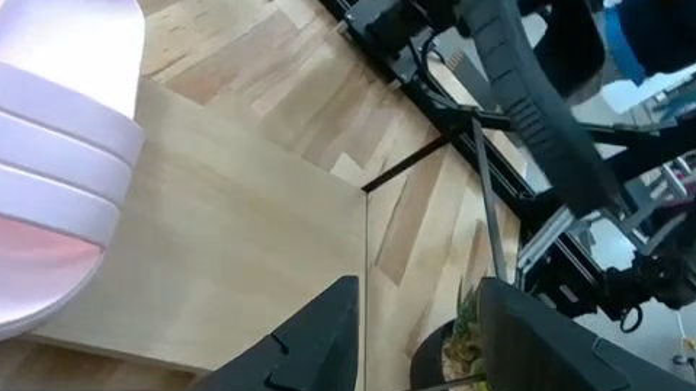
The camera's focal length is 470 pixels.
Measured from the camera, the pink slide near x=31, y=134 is 8.6 in away.
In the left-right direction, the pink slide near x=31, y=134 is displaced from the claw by 6.9 in to the left.
